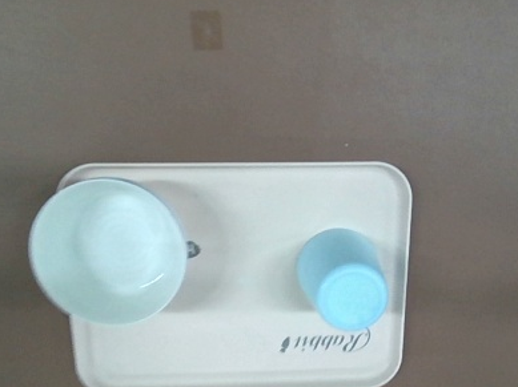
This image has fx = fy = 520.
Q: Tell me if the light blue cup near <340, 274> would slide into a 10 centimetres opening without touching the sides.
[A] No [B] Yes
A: B
